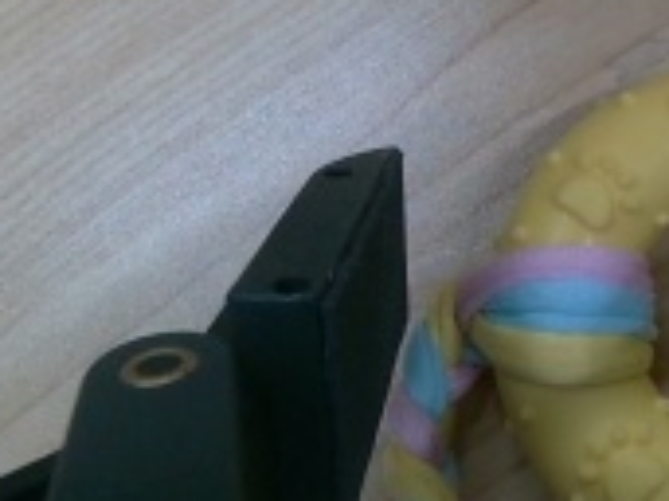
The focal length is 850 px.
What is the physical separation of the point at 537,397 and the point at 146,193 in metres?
0.075

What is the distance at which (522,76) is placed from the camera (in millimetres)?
135

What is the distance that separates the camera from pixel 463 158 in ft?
0.446

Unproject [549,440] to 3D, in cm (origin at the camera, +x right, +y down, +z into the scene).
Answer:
(2.7, 2.4, 10.7)

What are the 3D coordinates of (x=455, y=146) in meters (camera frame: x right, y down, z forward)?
(0.020, -0.017, 0.136)

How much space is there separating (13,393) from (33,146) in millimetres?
40

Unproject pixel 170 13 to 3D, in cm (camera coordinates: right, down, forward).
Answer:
(-2.8, -4.1, 15.2)

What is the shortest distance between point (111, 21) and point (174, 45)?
0.041 feet

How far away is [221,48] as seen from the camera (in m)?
0.149

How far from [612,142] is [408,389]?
0.139 ft

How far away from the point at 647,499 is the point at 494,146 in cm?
5.9

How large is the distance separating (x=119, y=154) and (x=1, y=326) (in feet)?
0.108

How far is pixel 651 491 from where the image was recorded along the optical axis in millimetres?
102

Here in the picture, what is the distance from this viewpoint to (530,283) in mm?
106

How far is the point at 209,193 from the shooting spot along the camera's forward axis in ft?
0.480

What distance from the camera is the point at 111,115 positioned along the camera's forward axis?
153 mm

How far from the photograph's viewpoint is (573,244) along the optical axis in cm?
10.6

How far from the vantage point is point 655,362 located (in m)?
0.124
